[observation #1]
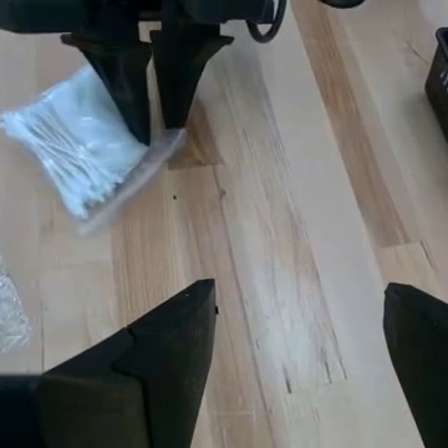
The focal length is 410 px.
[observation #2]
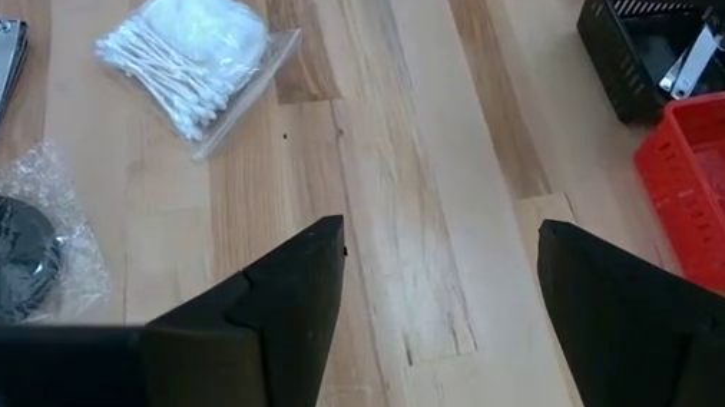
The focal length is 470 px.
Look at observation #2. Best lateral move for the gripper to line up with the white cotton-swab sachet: left.
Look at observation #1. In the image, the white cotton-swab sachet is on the left.
